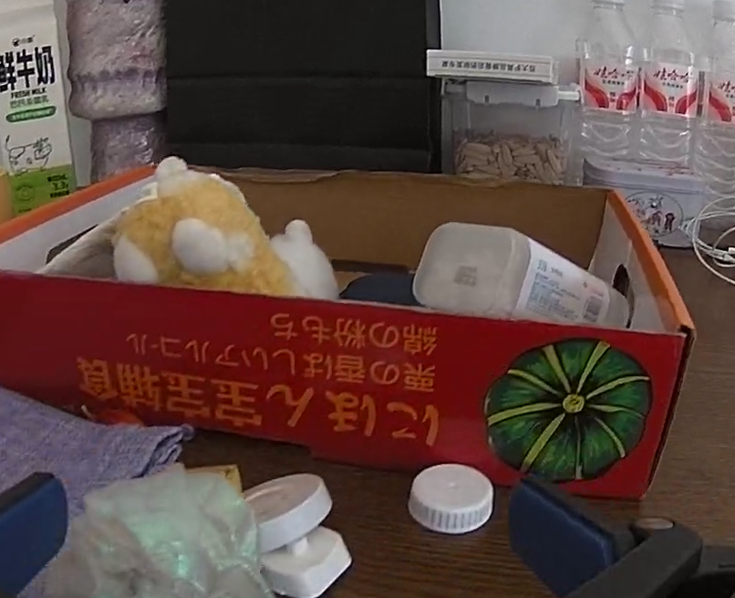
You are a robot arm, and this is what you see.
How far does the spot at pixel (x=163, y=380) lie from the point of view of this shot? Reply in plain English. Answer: Along the camera's viewing axis, the spot at pixel (x=163, y=380) is 261 millimetres out.
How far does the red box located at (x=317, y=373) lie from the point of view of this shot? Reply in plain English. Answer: Along the camera's viewing axis, the red box located at (x=317, y=373) is 242 millimetres out.
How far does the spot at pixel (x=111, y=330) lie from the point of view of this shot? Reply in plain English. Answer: Along the camera's viewing axis, the spot at pixel (x=111, y=330) is 256 millimetres out.
